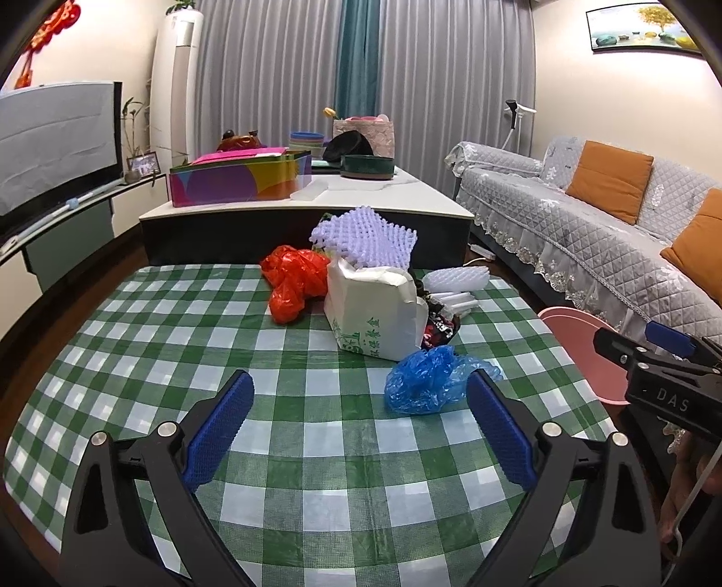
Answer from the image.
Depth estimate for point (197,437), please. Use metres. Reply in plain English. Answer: In camera coordinates, point (197,437) has a depth of 0.061 m.
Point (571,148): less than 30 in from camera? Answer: no
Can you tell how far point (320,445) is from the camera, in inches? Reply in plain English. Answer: The distance between the lens and point (320,445) is 7.5 in.
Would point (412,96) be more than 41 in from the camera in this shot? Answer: yes
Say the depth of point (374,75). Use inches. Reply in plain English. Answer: Looking through the camera, point (374,75) is about 64.8 in away.
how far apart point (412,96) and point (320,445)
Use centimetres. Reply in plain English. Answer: Point (320,445) lies at a distance from point (412,96) of about 233.8 cm.
